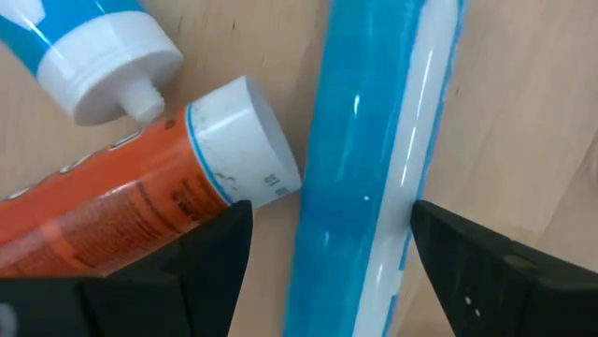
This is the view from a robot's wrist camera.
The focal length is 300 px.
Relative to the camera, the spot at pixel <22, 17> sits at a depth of 3.4 inches.
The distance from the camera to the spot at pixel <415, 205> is 4.1 inches.
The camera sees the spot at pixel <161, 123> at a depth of 3.8 inches.
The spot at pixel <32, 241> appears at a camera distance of 3.8 inches.
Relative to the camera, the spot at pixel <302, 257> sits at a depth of 4.7 inches.
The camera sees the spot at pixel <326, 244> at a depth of 4.4 inches.
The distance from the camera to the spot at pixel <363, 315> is 4.5 inches.
